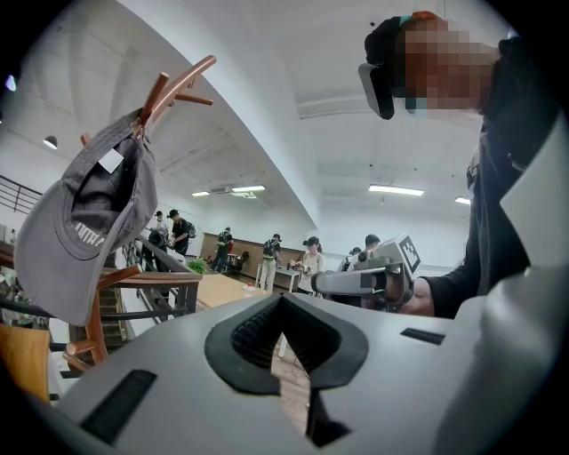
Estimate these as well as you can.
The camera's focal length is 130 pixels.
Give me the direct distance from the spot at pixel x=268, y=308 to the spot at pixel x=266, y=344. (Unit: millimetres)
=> 24 mm
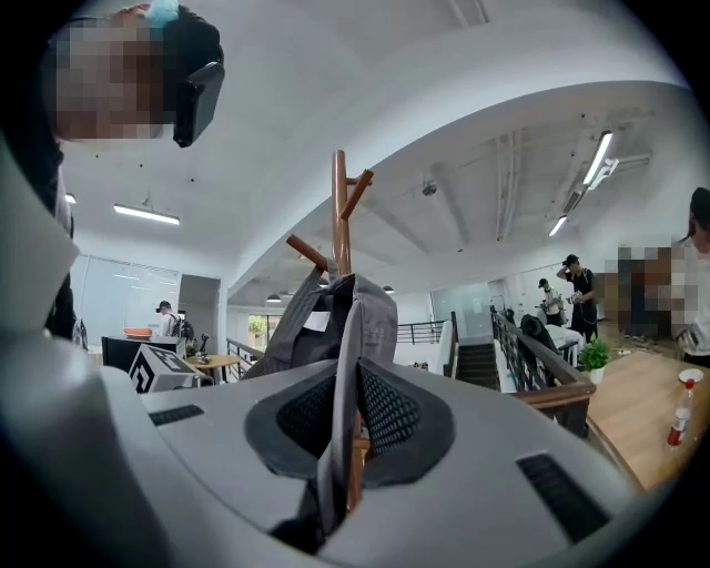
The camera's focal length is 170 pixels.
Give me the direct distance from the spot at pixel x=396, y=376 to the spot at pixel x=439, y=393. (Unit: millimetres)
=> 19 mm
